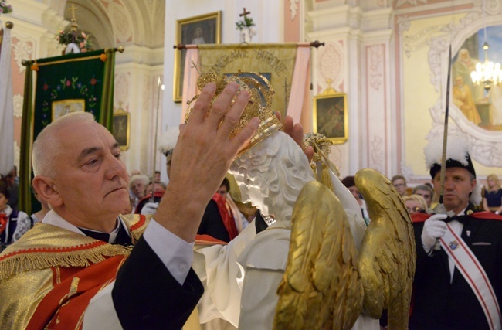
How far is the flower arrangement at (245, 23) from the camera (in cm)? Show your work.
Edges: (236, 26), (253, 20)
Real span ≈ 23.7 cm
Span in the image = √((253 - 236)² + (26 - 20)²) = 18 px
Focal length ≈ 490 px
Distance from the camera = focal length × real span / span in the image = 490 × 23.7 / 18 = 645.2 cm
